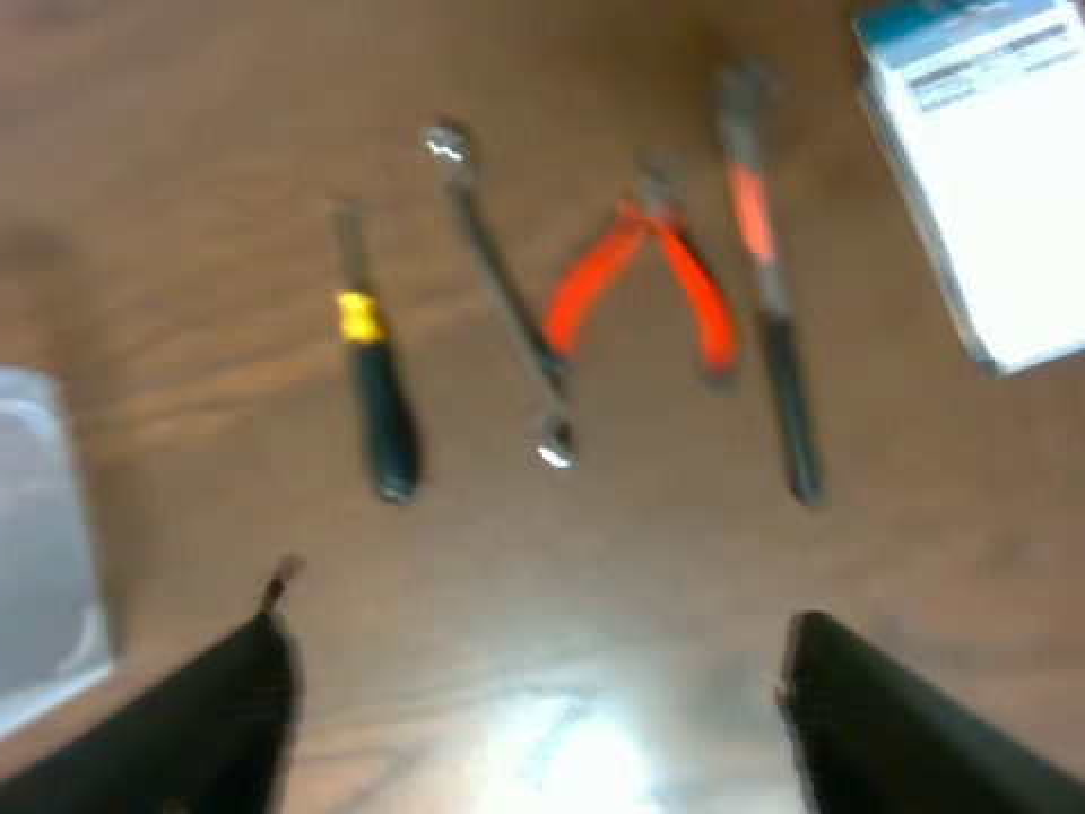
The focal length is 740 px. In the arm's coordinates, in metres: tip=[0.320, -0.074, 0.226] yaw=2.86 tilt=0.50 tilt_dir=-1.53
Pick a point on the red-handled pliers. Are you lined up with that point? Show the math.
Red-handled pliers: pixel (649, 218)
Going straight down, the gripper lands at: (629, 503)
Error right in the picture ≈ 0.009 m
Error up in the picture ≈ 0.127 m
Picture right, in the arm's axes = (cos(yaw), sin(yaw)) = (cos(2.86), sin(2.86)) = (-0.961, 0.278)
Picture up, in the arm's axes = (-sin(yaw), cos(yaw)) = (-0.278, -0.961)
Move = error right · picture right + error up · picture up = 0.009 · (-0.961, 0.278) + 0.127 · (-0.278, -0.961) = (-0.044, -0.120) m
New position = tip + move = (0.320, -0.074) + (-0.044, -0.120) = (0.276, -0.194) m
Distance to move = √((-0.044)² + (-0.120)²) = 0.128 m
Lined up (within 0.02 m)? 0.128 ≥ 0.02, so no
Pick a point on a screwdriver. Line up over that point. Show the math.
Screwdriver: pixel (389, 428)
Going straight down, the gripper lands at: (629, 503)
Error right in the picture ≈ -0.109 m
Error up in the picture ≈ 0.033 m
Picture right, in the arm's axes = (cos(yaw), sin(yaw)) = (cos(2.86), sin(2.86)) = (-0.961, 0.278)
Picture up, in the arm's axes = (-sin(yaw), cos(yaw)) = (-0.278, -0.961)
Move = error right · picture right + error up · picture up = -0.109 · (-0.961, 0.278) + 0.033 · (-0.278, -0.961) = (0.096, -0.062) m
New position = tip + move = (0.320, -0.074) + (0.096, -0.062) = (0.416, -0.136) m
Distance to move = √(0.096² + (-0.062)²) = 0.114 m
Lined up to begin with (within 0.02 m)? 0.114 ≥ 0.02, so no
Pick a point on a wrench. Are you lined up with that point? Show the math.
Wrench: pixel (444, 136)
Going straight down, the gripper lands at: (629, 503)
Error right in the picture ≈ -0.086 m
Error up in the picture ≈ 0.171 m
Picture right, in the arm's axes = (cos(yaw), sin(yaw)) = (cos(2.86), sin(2.86)) = (-0.961, 0.278)
Picture up, in the arm's axes = (-sin(yaw), cos(yaw)) = (-0.278, -0.961)
Move = error right · picture right + error up · picture up = -0.086 · (-0.961, 0.278) + 0.171 · (-0.278, -0.961) = (0.035, -0.188) m
New position = tip + move = (0.320, -0.074) + (0.035, -0.188) = (0.355, -0.262) m
Distance to move = √(0.035² + (-0.188)²) = 0.191 m
Lined up (within 0.02 m)? 0.191 ≥ 0.02, so no
